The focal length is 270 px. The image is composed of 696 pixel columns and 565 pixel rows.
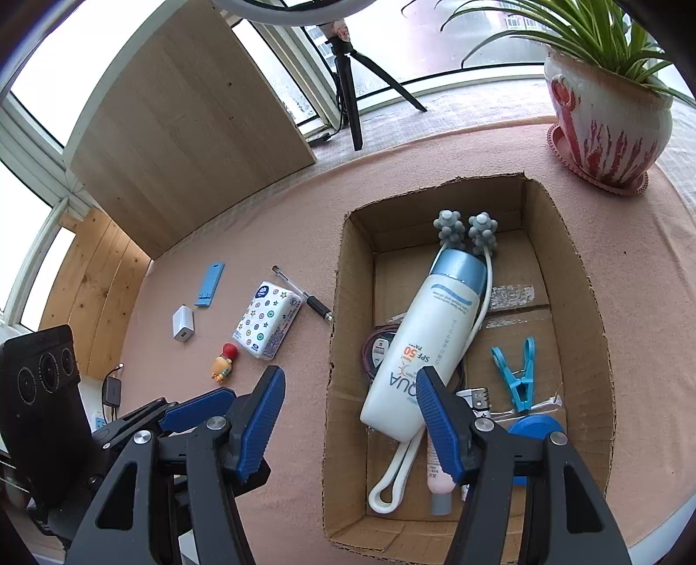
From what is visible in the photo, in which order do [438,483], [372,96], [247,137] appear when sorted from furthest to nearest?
[372,96] → [247,137] → [438,483]

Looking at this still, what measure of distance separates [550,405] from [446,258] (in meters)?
0.137

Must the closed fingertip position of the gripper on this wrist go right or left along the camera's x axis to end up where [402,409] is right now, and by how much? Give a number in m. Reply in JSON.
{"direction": "right", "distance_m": 0.033}

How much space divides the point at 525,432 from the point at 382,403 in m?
0.100

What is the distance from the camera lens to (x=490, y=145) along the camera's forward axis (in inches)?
10.58

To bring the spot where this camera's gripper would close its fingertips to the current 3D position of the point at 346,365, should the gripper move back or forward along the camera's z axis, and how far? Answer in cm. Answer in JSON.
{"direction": "forward", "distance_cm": 5.6}

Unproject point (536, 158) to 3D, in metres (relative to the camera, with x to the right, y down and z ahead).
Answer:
(0.228, -0.174, 0.232)

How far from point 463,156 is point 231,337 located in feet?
1.237

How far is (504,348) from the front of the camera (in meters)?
0.178

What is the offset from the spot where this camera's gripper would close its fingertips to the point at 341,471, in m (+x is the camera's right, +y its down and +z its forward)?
(-0.006, 0.076, 0.022)

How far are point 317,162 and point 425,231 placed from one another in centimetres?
28.5

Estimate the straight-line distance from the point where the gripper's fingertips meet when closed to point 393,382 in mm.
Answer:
48

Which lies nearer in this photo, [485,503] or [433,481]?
[485,503]

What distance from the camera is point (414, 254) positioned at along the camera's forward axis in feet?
0.808

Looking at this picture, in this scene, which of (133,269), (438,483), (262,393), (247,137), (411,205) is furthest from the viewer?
(133,269)

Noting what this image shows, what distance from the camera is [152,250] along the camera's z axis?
1.909 feet

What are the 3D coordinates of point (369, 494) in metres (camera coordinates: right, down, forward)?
(0.016, 0.151, 0.169)

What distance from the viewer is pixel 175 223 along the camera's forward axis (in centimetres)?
51.7

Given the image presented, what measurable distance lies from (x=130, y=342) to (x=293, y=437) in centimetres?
55.1

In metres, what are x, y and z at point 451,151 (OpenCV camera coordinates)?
(0.133, -0.196, 0.292)

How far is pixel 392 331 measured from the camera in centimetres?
20.9

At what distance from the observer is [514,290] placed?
18.9 cm

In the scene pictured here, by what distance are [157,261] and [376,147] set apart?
627mm

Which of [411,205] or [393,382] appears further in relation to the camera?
[411,205]

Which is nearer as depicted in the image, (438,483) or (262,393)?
(262,393)

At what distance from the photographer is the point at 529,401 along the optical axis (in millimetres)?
145

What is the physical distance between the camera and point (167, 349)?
38.8 centimetres
